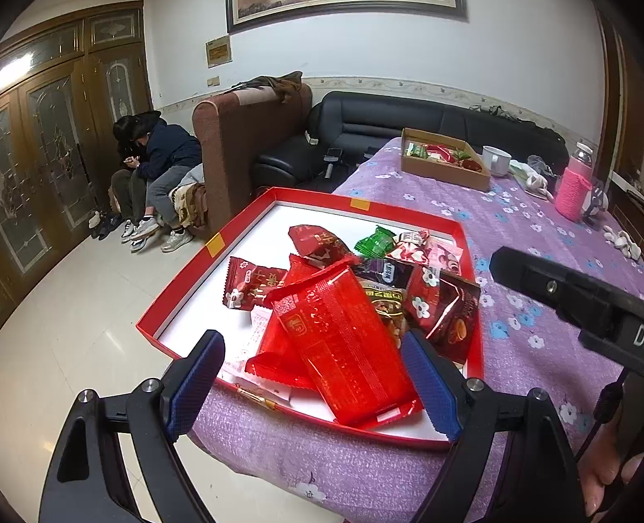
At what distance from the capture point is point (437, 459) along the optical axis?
116 mm

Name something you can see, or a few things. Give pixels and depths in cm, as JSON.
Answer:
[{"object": "black sofa", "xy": [408, 119], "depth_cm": 132.4}, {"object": "large red packet", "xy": [346, 343], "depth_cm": 14.1}, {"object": "red box", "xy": [188, 277], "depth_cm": 22.2}, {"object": "brown armchair", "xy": [246, 148], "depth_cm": 123.4}]

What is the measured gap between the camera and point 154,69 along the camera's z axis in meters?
1.819

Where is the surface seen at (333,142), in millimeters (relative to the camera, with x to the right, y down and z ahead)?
(75, -750, 1493)

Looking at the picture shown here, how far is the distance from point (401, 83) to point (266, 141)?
1.017m

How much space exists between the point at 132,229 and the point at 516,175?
93.38 inches

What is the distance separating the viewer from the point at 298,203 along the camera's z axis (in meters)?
0.348

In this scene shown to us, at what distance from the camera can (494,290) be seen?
0.776 feet

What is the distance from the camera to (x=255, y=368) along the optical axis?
0.479ft

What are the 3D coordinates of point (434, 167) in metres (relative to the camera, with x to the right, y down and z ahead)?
(0.227, -0.188, 0.454)

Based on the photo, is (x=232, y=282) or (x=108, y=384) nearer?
(x=232, y=282)

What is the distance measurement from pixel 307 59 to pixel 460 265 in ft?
6.524

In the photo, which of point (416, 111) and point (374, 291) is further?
point (416, 111)

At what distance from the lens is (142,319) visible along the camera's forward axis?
170 millimetres

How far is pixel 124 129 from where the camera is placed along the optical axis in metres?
1.254

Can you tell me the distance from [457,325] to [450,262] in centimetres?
8.3

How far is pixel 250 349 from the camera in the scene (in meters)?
0.161

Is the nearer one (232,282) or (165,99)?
(232,282)
